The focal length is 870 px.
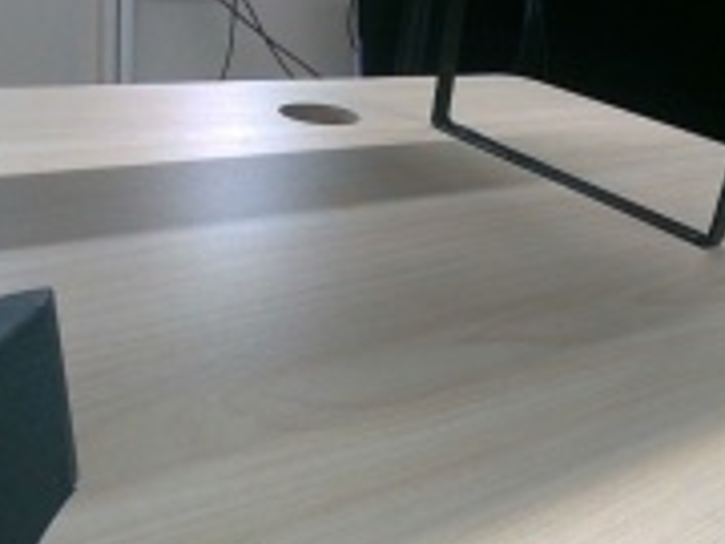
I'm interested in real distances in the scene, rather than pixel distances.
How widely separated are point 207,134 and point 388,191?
13.6 cm

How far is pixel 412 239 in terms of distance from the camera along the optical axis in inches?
16.89

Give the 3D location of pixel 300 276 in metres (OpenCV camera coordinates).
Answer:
(-0.026, 0.002, 0.374)

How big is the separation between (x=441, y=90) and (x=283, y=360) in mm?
384

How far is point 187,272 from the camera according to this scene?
14.30 inches

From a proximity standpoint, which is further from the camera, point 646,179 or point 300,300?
point 646,179

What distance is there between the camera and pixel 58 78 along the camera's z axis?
5.364 ft

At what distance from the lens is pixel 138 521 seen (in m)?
0.223

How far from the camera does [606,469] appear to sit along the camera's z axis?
0.874ft

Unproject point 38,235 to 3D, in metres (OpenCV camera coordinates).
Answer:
(-0.138, -0.016, 0.379)

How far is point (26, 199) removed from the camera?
417 mm

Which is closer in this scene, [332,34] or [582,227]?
[582,227]

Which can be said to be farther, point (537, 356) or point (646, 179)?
point (646, 179)

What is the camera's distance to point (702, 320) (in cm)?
37.6

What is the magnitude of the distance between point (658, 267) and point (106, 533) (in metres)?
0.303

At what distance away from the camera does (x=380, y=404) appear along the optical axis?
28.7 cm

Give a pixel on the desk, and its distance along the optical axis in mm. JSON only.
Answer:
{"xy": [404, 433], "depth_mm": 273}

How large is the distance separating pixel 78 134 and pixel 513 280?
0.280 m
